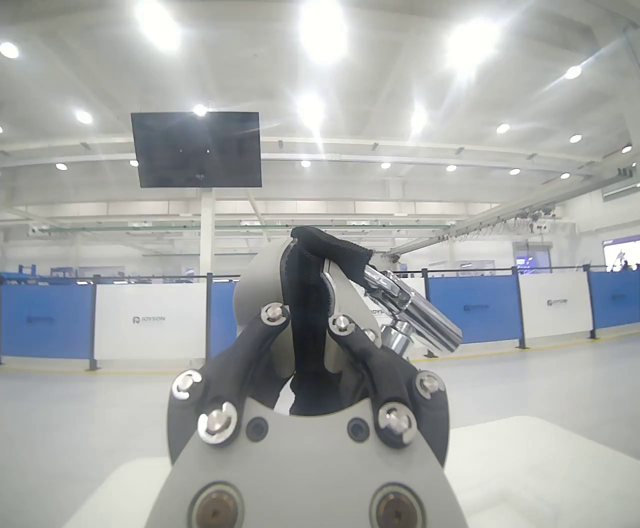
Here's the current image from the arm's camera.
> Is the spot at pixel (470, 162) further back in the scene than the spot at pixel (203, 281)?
yes
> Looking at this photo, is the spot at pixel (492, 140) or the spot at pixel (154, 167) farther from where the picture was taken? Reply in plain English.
The spot at pixel (492, 140), by depth.
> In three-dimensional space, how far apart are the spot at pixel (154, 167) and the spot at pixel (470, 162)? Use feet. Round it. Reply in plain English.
Roughly 19 ft.
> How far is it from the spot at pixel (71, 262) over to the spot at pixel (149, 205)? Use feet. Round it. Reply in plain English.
It comes to 7 ft.
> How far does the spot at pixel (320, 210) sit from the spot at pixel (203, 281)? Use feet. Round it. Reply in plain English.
Approximately 12 ft.
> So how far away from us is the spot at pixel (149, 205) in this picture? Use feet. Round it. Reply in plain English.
Roughly 17 ft from the viewpoint.
